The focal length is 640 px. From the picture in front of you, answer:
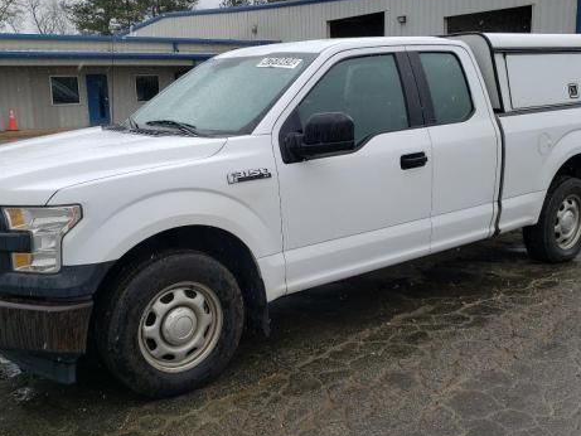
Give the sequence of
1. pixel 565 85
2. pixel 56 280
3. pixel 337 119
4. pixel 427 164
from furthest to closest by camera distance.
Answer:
pixel 565 85 > pixel 427 164 > pixel 337 119 > pixel 56 280

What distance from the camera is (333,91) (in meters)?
4.06

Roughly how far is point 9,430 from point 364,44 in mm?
3164

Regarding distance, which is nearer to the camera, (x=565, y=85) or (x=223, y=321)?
(x=223, y=321)

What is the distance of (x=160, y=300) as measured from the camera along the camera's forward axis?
11.2 feet

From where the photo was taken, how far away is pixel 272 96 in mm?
3886

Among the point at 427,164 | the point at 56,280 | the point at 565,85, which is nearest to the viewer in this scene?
the point at 56,280

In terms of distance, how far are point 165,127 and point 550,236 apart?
3.48 m

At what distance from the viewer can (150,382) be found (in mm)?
3412

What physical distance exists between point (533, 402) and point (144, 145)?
2530mm

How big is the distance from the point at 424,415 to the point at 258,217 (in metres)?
1.38

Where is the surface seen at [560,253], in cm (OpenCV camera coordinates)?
(241, 32, 576)

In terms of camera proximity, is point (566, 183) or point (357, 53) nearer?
point (357, 53)

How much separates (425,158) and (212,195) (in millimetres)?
1667

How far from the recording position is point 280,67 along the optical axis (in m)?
4.13

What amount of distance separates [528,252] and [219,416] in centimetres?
367

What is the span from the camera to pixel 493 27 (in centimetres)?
2826

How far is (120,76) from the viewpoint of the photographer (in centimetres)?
2815

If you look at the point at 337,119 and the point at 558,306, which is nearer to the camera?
the point at 337,119

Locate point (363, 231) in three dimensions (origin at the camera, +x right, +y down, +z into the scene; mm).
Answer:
(471, 85, 4135)

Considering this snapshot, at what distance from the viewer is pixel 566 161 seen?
562 cm

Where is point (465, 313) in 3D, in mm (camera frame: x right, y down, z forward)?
(1295, 703, 4765)

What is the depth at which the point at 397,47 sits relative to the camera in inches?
178
